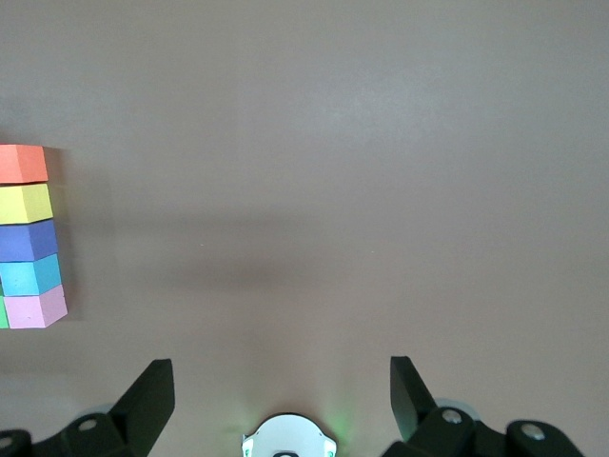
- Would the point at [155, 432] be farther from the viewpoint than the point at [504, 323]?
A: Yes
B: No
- B
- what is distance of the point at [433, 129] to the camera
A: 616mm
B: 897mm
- A
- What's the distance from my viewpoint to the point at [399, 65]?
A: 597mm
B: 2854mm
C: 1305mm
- A
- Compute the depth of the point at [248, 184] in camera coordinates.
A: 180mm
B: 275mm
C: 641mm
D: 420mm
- C
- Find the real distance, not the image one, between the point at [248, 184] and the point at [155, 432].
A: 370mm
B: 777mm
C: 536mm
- C
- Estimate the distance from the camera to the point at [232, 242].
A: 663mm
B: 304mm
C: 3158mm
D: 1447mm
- A
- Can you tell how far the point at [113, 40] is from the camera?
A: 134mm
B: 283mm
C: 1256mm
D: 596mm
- D
